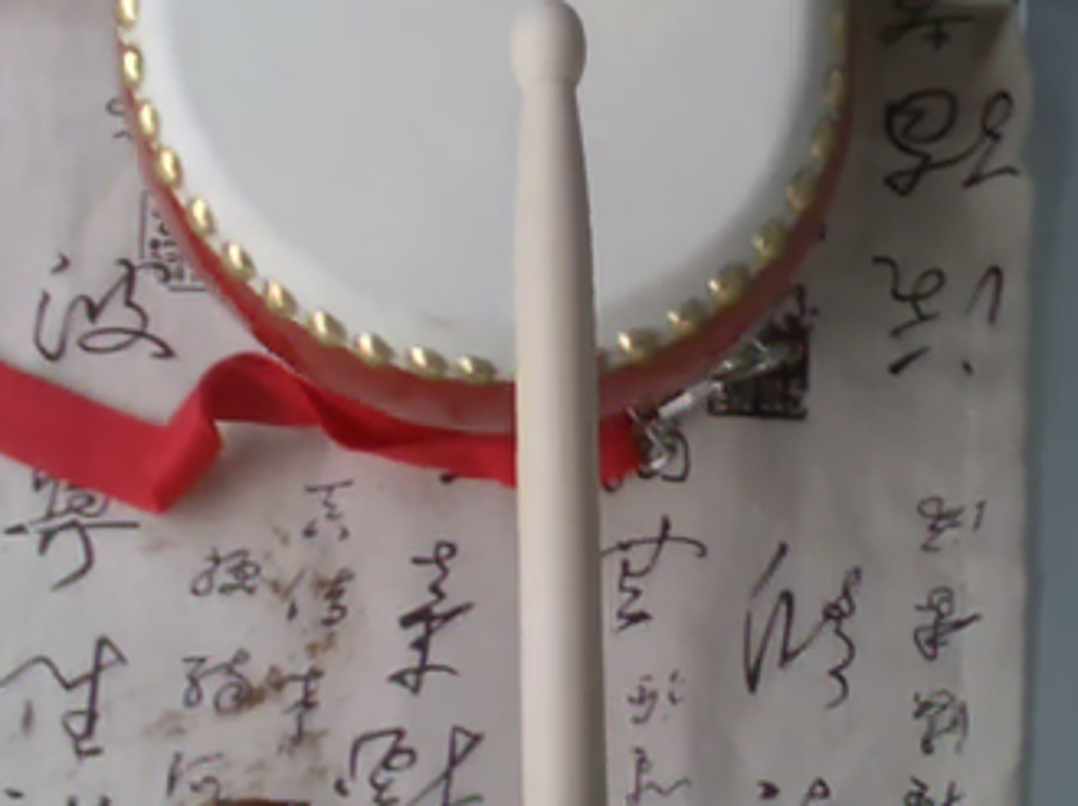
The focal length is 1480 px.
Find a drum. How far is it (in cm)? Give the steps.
Pixel: (316, 14)
Opposite edges: (145, 167), (837, 167)
Apparent size = 837 - 145 = 692 px
Actual size ≈ 15.5 cm
Distance from the camera = focal length × actual size / apparent size = 1480 × 15.5 / 692 = 33.2 cm
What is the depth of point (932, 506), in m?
0.439
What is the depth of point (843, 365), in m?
0.440
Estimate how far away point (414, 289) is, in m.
0.325
